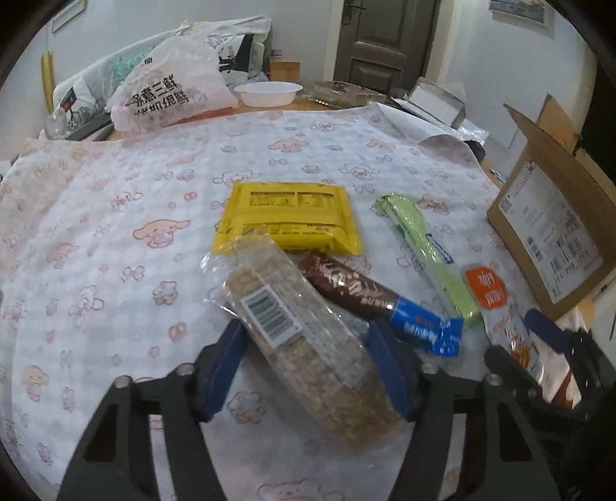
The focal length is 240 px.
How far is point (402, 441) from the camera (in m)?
0.090
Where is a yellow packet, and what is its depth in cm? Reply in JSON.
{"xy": [304, 216], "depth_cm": 16.3}
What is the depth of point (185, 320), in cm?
12.5
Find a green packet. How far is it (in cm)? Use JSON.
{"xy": [441, 270], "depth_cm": 15.1}
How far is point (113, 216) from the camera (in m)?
0.173
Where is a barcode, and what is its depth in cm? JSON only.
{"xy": [279, 326], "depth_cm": 11.3}
